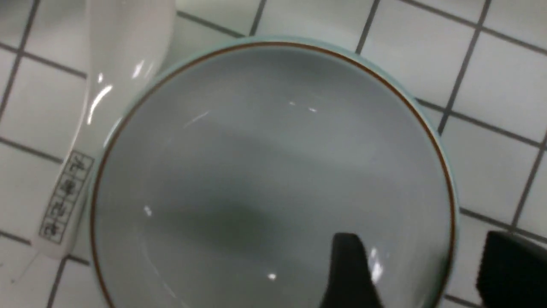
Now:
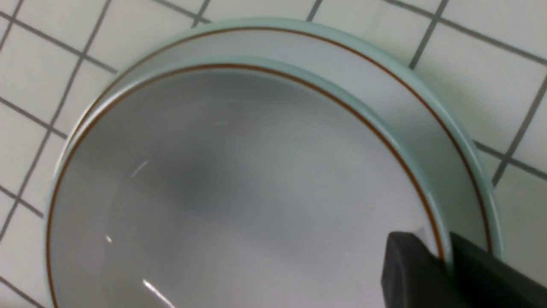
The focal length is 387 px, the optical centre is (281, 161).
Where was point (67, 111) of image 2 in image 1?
out of view
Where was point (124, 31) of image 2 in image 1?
out of view
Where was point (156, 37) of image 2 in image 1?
out of view
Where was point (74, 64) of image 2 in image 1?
out of view
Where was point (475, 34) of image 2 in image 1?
out of view
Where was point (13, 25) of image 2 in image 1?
out of view
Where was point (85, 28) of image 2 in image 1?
out of view
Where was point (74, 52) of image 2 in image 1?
out of view
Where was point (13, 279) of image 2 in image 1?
out of view
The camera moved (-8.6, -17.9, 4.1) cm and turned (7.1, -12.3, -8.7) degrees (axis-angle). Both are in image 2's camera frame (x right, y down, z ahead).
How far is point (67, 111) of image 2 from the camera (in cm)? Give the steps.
Match in image 1: out of view, so can't triangulate
Depth by eye ~ 18.9 cm
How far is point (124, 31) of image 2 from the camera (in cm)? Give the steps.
Match in image 1: out of view, so can't triangulate
Depth by eye ~ 18.5 cm
